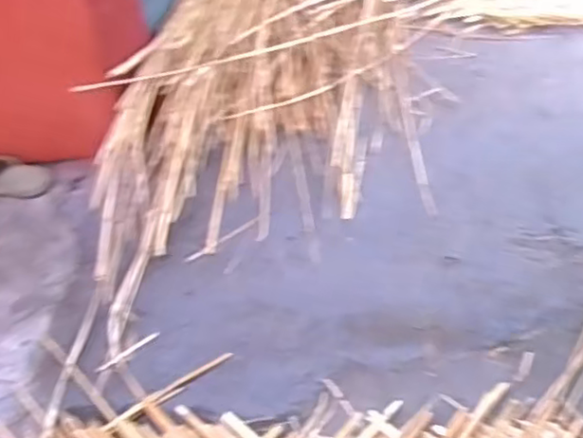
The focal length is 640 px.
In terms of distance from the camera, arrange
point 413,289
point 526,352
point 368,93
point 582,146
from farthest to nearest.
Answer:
point 368,93
point 582,146
point 413,289
point 526,352

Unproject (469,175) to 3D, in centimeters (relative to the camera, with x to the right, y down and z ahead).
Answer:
(37.9, -9.2, 134.6)

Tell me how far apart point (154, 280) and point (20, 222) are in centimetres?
40.0

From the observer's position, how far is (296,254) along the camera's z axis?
1.269 metres

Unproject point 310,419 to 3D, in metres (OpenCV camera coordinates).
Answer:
(0.032, 0.330, 1.060)

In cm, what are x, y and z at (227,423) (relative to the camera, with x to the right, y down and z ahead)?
(-10.2, 32.6, 103.6)

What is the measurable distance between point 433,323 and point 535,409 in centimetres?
22.9

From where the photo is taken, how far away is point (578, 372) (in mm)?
1001

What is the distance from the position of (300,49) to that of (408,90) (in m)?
0.321

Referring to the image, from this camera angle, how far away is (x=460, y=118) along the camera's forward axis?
4.848ft

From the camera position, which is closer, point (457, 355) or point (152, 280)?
point (457, 355)

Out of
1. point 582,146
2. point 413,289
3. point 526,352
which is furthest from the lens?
point 582,146

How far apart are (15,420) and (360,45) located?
121.0 cm

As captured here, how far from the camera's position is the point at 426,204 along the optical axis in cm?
128.9

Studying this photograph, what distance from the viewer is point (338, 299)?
120.6 cm

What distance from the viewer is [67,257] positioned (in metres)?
1.400

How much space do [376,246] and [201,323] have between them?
0.366 metres

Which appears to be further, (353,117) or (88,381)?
(353,117)

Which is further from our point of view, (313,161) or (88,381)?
(313,161)

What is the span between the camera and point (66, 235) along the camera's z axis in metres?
1.441

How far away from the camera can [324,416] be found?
41.54 inches

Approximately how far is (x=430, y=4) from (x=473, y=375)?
1.252m

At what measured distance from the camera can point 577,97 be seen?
1.481 m
